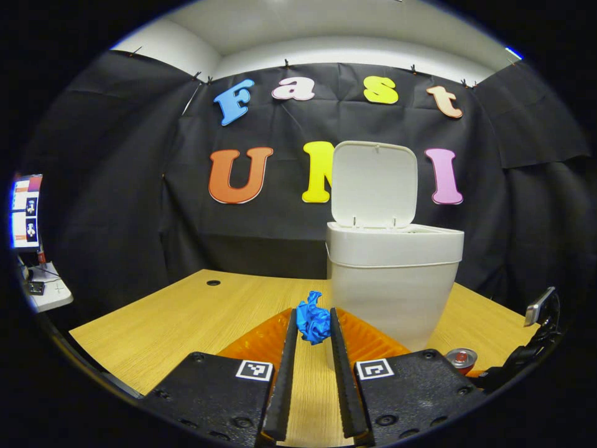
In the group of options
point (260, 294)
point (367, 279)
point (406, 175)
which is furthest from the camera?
point (260, 294)

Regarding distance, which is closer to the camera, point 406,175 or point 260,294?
point 406,175

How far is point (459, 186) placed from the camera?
2.138 ft

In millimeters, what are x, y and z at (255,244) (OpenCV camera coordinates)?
(-173, 91, 778)

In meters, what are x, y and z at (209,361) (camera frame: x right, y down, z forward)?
(-0.040, 0.067, 0.060)

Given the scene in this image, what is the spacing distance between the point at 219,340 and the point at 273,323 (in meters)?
0.301

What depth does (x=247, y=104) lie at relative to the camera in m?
0.805

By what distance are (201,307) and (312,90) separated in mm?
1093

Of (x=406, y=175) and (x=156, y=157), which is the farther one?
(x=156, y=157)

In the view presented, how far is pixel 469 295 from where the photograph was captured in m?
0.412

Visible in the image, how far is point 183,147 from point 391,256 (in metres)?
0.991

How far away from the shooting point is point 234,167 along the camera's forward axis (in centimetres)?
80.0

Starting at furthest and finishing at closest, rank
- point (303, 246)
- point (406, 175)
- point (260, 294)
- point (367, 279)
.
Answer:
point (303, 246)
point (260, 294)
point (406, 175)
point (367, 279)

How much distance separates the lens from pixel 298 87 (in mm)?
783

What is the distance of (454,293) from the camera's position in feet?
1.477

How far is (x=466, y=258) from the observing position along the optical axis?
62.3 centimetres

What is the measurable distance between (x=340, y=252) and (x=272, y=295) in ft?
1.423

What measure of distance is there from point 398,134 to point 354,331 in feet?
3.012

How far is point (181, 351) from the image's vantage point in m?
0.240

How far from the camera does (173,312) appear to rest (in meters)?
0.380

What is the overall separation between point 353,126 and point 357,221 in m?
0.625

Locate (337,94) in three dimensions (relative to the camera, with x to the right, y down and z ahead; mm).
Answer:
(172, -720, 762)

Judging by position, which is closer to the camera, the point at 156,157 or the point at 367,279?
the point at 367,279
